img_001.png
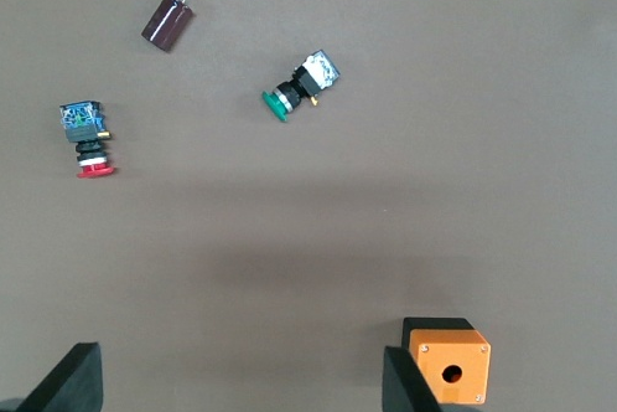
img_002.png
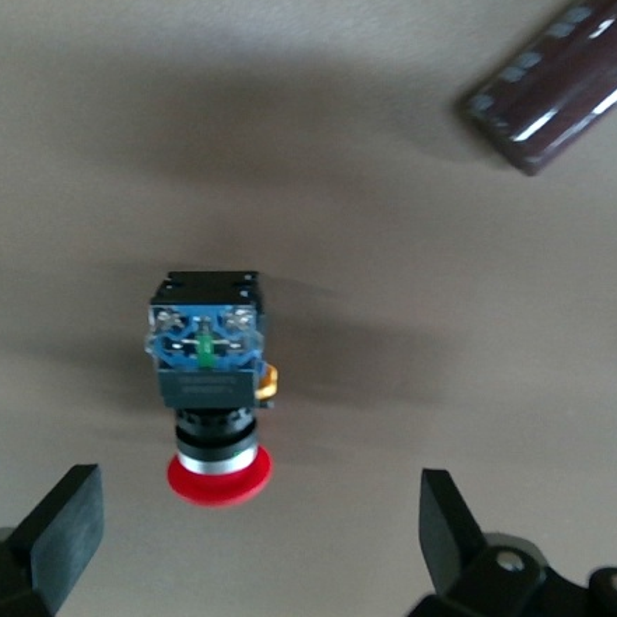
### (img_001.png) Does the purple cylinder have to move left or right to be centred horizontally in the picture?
Right.

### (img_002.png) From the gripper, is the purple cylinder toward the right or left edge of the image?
Right.

